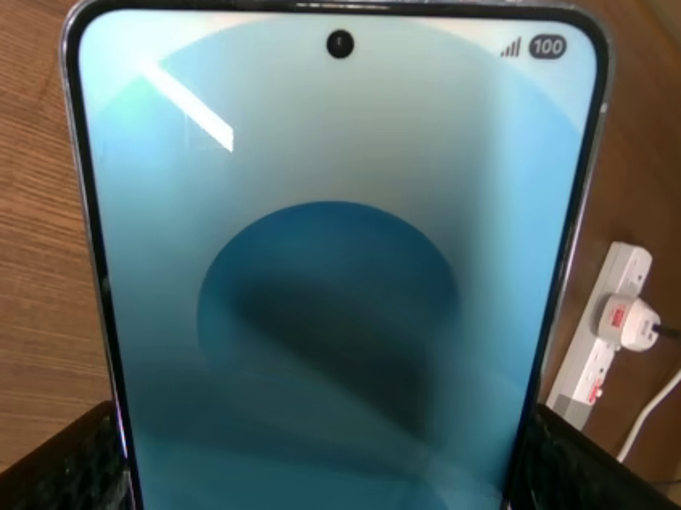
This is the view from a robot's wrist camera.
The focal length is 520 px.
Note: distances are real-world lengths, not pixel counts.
Next, the distance between the point at (222, 488) and the point at (82, 98). 6.7cm
Which of the two, the point at (311, 489) or the point at (13, 335), is further from the camera? the point at (13, 335)
From where this photo was taken, how far away is the point at (82, 98)? 6.7cm
